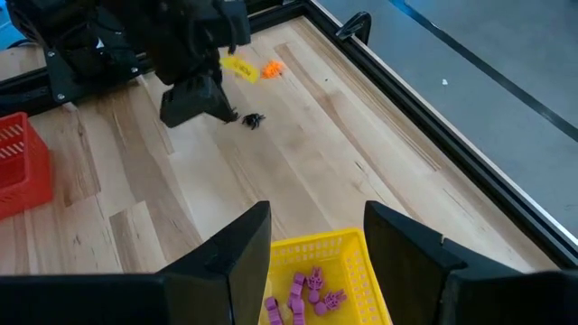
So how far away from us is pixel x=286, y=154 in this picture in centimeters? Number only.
38.7
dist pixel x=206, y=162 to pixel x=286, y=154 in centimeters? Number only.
10.6
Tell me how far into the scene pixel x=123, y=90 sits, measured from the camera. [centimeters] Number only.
45.2
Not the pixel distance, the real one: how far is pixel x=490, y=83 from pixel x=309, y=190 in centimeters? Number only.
172.9
